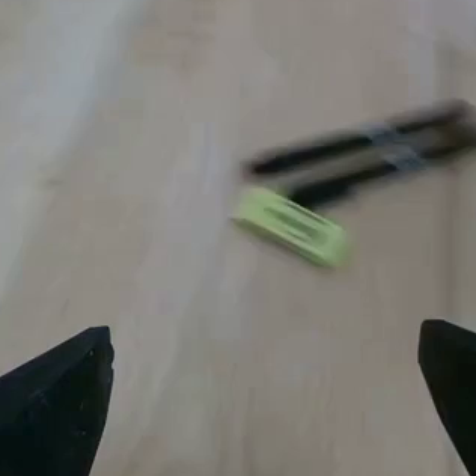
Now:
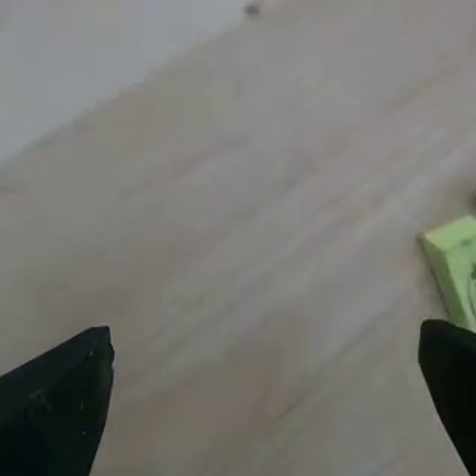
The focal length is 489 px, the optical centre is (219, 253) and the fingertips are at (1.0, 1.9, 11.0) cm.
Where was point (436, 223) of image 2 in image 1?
[235, 204]
